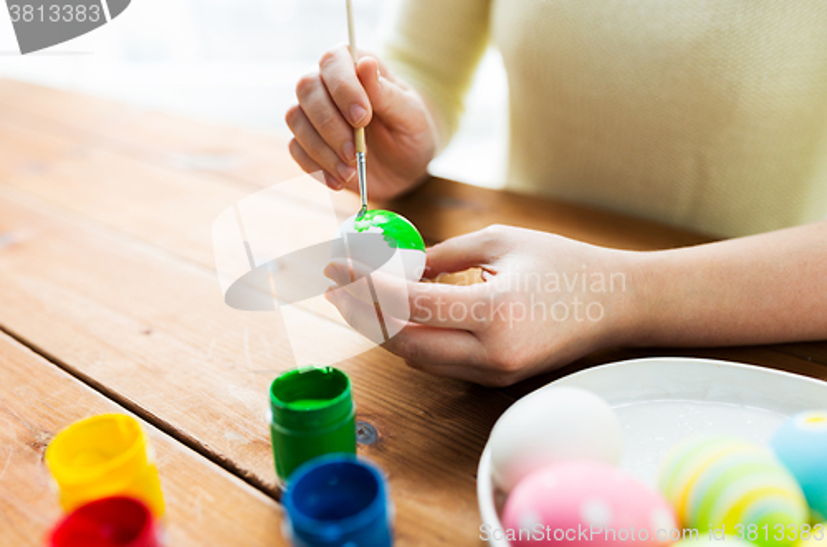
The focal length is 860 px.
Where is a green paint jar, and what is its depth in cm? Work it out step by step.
Pixel: (310, 417)
Endpoints: (283, 480), (331, 367)
Apparent size = sqrt((331 - 283)**2 + (480 - 367)**2) = 123 px
Physical size ~ 4.5 cm
Depth = focal length * physical size / apparent size = 860 * 4.5 / 123 = 31.5 cm
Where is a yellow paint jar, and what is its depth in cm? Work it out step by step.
Pixel: (105, 463)
Endpoints: (47, 450), (157, 476)
Apparent size = sqrt((157 - 47)**2 + (476 - 450)**2) = 113 px
Physical size ~ 4.1 cm
Depth = focal length * physical size / apparent size = 860 * 4.1 / 113 = 31.2 cm
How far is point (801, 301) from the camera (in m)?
0.42
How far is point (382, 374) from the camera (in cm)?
41.6
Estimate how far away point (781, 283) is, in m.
0.42
